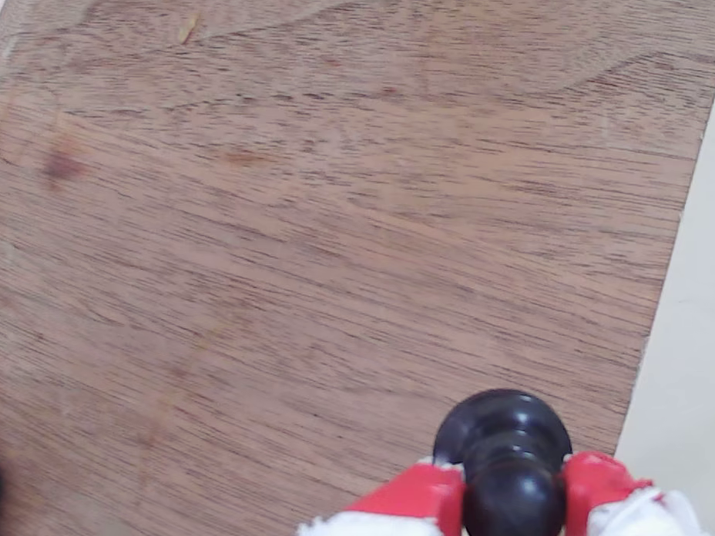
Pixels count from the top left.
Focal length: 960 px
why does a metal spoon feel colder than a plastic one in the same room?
Metal conducts heat away from your hand faster, so it feels colder even at the same temperature.
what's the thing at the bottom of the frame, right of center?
a glossy black chess pawn
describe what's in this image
Red and white gripper fingertips hold a shiny black chess piece over a brown wooden surface, with a pale strip along the right edge.
Would you say the spot at 139,223 is behind the black pawn at pixel 508,478, depth-wise, from the camera's view?
Yes
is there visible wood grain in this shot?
Yes, dark grain lines run across the brown surface.
